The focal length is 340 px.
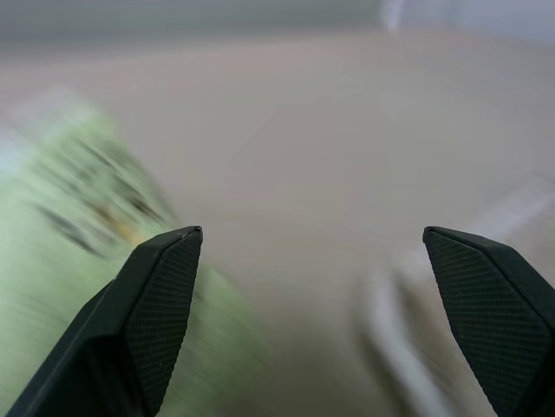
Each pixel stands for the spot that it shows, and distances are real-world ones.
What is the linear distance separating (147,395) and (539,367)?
0.07 m

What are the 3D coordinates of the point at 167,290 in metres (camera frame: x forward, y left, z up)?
(0.076, 0.025, -0.018)

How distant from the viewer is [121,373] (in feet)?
0.20

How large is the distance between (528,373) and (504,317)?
11 mm

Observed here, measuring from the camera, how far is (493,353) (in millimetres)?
72

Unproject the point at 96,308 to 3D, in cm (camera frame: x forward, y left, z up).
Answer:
(6.2, 3.3, -1.8)

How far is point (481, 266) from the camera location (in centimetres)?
7.6

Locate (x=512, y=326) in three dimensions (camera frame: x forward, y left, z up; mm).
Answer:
(66, -46, -23)

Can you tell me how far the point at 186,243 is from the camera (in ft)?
0.30

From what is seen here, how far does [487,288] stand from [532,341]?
0.01 metres

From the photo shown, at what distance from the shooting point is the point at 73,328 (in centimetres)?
6.1

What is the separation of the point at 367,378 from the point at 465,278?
0.07 metres

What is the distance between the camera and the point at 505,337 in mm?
68

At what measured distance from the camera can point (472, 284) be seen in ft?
0.26

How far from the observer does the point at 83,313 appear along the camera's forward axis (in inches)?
2.51

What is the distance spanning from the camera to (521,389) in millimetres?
64
